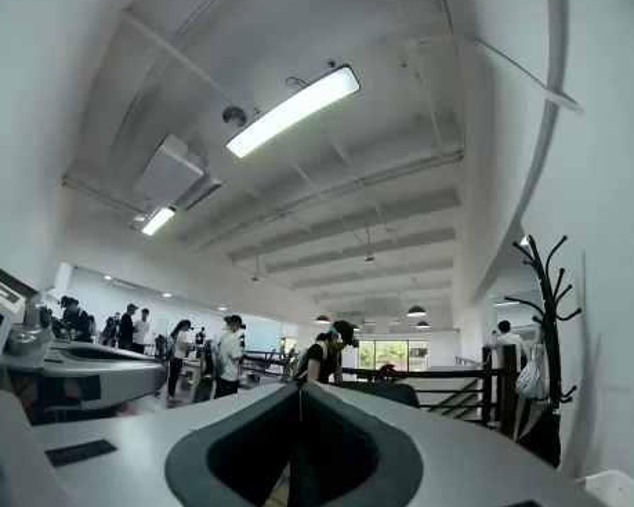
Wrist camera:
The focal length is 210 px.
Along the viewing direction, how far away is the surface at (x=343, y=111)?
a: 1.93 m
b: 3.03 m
a
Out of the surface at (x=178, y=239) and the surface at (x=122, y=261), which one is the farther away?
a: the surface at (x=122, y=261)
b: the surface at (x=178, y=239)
b
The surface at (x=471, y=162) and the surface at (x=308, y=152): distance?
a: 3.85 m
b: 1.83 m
b
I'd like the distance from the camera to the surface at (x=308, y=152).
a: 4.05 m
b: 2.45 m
b
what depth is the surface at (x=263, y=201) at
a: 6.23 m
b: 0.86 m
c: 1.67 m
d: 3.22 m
d
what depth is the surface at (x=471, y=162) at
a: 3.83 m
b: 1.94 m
b
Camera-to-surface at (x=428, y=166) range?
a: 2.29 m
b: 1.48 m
a
